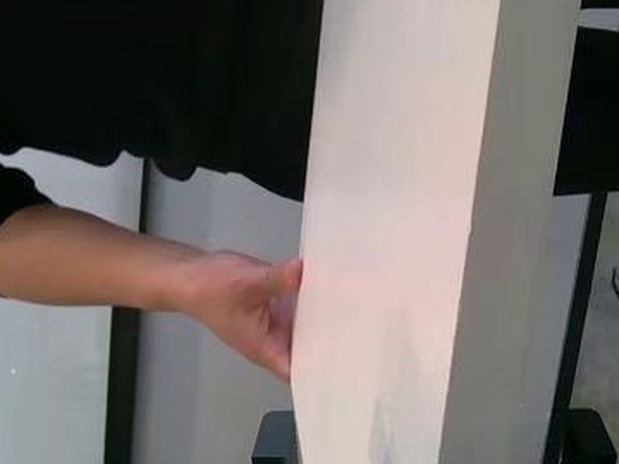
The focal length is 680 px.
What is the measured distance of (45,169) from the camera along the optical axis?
4.327ft

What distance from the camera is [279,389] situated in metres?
1.48

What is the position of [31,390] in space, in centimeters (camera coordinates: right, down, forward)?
(-54.7, 31.7, 139.1)

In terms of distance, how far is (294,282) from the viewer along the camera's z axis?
1.586 feet

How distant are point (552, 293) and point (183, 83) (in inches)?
46.57

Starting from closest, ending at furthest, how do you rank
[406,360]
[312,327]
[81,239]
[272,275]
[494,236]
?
[494,236] < [406,360] < [312,327] < [272,275] < [81,239]

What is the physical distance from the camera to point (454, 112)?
0.450 ft

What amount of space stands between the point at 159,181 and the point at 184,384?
426mm

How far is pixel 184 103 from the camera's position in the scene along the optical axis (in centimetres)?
58.7

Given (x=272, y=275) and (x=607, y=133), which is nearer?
(x=272, y=275)

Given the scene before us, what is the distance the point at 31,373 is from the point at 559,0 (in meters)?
1.44

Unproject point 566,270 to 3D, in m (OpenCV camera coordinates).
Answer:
(0.595, 0.089, 1.506)

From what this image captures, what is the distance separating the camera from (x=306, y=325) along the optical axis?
1.375ft

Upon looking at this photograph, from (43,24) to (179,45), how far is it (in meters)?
0.10

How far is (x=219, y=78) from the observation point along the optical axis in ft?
1.88

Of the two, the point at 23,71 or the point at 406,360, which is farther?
the point at 23,71

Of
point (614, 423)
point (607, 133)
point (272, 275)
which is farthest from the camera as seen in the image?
point (614, 423)

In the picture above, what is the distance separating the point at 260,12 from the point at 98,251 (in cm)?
23.3

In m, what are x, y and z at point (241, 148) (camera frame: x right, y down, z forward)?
(-0.061, -0.076, 0.637)

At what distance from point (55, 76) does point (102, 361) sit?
946mm

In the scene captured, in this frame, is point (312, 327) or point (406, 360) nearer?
point (406, 360)

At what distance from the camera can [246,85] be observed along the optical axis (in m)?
0.58

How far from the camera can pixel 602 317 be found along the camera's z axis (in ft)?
4.68
